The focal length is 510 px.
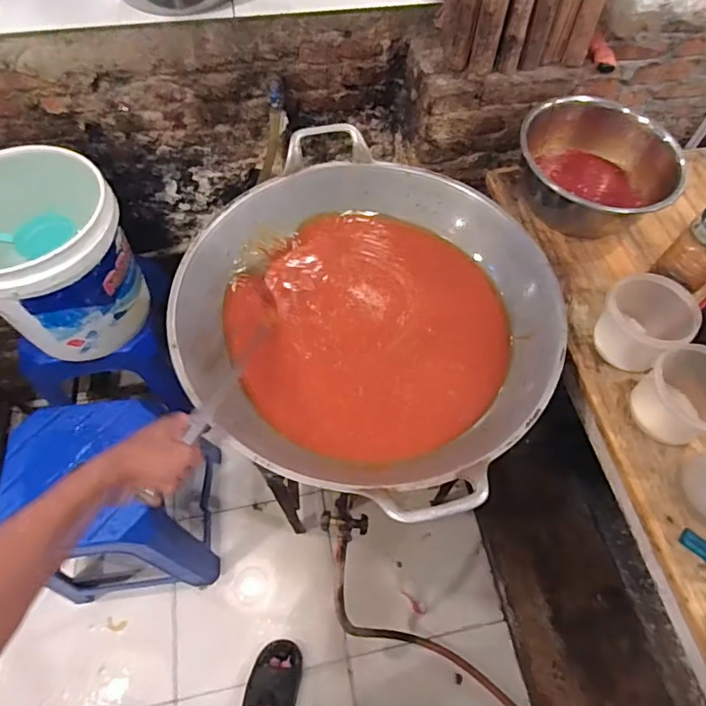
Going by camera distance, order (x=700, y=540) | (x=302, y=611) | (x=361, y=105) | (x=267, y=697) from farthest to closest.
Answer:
(x=302, y=611)
(x=267, y=697)
(x=361, y=105)
(x=700, y=540)

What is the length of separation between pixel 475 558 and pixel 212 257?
38.94 inches

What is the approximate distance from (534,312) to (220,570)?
100.7 cm

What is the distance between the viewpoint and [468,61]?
84.8cm

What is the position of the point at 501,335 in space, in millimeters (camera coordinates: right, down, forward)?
(236, -30, 808)

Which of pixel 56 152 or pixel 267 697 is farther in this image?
pixel 267 697

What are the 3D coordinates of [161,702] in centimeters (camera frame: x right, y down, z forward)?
(-42.7, 78.0, 120.7)

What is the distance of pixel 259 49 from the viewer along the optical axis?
0.908 metres

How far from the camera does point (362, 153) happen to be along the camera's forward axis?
909 millimetres

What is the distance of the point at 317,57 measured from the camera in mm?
947

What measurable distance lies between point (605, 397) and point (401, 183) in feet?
1.637

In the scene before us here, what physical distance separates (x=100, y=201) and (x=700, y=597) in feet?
3.532

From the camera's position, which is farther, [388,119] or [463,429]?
[388,119]

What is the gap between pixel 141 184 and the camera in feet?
3.637

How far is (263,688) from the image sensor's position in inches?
46.18

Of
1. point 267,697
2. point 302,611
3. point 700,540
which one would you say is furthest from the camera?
point 302,611

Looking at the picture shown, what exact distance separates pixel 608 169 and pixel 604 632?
108.6 cm

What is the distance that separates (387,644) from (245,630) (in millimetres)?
340

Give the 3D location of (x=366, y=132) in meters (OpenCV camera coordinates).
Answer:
(0.031, -0.497, 1.128)

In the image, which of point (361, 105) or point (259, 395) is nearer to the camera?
point (259, 395)

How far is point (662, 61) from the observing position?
1.084 m

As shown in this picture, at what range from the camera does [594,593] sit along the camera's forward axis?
4.285ft

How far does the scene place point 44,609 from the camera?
1.253 meters
